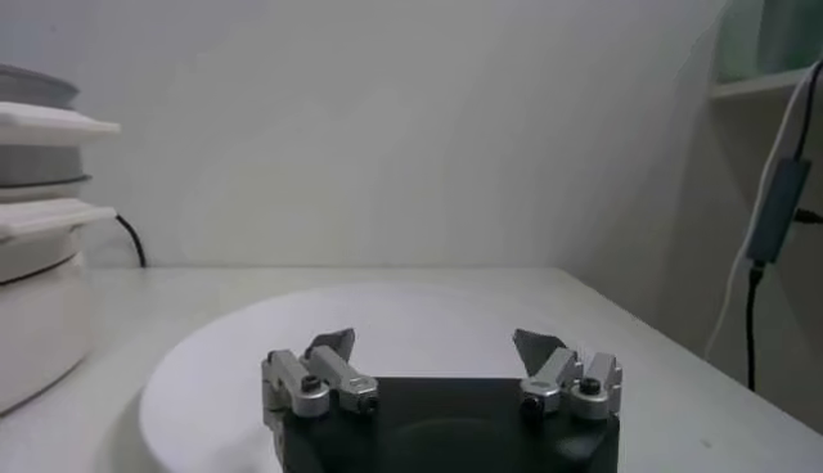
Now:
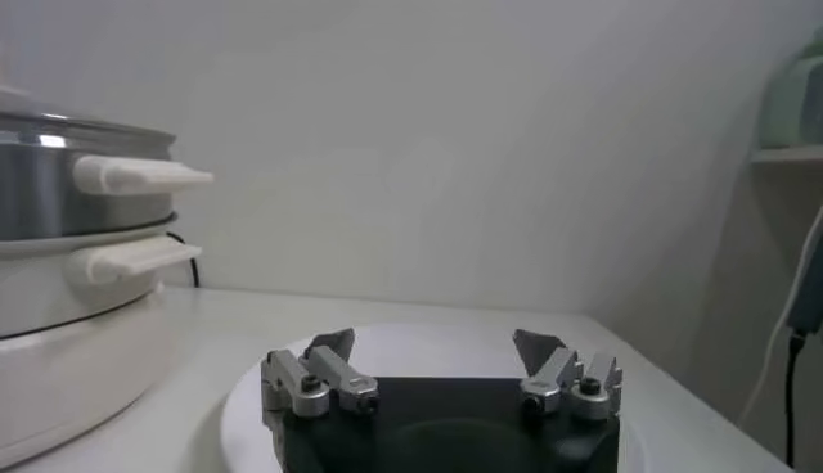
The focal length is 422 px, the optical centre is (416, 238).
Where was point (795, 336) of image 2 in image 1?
[754, 268]
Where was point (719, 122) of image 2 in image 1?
[677, 58]
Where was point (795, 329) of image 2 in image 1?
[754, 261]
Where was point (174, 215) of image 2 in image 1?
[86, 176]
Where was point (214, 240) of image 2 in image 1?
[155, 215]
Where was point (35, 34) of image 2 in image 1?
out of view
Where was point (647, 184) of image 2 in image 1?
[608, 127]
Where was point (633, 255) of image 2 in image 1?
[597, 201]
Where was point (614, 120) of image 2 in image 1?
[571, 60]
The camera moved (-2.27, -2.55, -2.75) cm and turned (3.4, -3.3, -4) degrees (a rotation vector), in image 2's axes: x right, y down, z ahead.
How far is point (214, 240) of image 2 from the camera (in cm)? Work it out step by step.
In image 1: (155, 215)
Lens distortion: small
Corrected for the turn = (155, 215) rotated by (-3.4, 3.3, 4) degrees = (189, 224)
Parallax in x = 189 - 214 = -25 px
Pixels from centre = 189 - 416 = -227 px
Depth = (focal length * move right - pixels from centre * move ahead) / parallax = (422 * (-2.27) - (-227) * (-2.75)) / (-25) = (-957.94 - 624.25) / (-25) = -1582.19 / (-25) = 63.3 cm
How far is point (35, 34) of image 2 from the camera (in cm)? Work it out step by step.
In image 1: out of view, so can't triangulate
Estimated depth: about 60.5 cm
